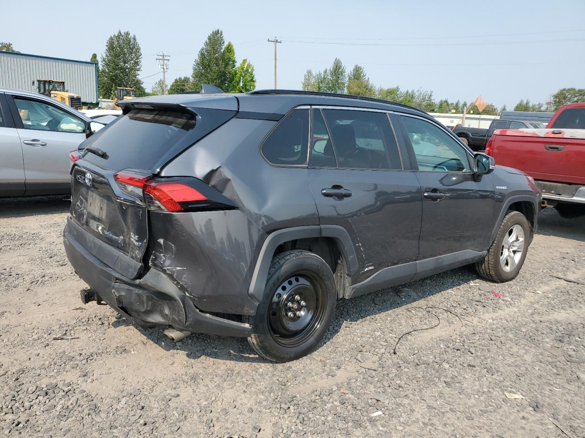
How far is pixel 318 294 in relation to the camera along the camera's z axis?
3.36 meters

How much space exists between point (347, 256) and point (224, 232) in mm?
1056

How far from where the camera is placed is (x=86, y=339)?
346 cm

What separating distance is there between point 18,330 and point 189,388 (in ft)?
5.15

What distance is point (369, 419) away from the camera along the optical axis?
2754mm

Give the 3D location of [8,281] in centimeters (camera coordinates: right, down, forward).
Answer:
(-270, 60, 443)

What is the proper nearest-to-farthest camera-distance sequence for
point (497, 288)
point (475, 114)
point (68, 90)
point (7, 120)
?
point (497, 288) → point (7, 120) → point (68, 90) → point (475, 114)

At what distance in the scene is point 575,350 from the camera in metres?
3.69

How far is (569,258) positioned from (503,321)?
2.75m

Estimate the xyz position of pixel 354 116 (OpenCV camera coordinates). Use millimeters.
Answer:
(483, -804, 3639)

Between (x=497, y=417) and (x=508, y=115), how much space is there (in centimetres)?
2362

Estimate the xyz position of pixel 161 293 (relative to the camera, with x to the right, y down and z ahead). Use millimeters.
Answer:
(-764, 432, 2711)

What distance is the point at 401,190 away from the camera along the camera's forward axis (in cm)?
366

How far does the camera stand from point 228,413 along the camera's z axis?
274 cm

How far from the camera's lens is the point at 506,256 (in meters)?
5.13

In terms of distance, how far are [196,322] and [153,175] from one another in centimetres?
90

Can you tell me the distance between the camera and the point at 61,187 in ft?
23.4

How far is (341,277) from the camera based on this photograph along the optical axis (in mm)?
3531

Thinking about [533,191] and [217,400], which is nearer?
[217,400]

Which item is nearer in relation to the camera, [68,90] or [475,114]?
[68,90]

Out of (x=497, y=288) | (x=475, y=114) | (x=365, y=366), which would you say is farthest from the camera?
(x=475, y=114)

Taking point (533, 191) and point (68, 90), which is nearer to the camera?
point (533, 191)

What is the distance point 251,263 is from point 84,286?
2.37m
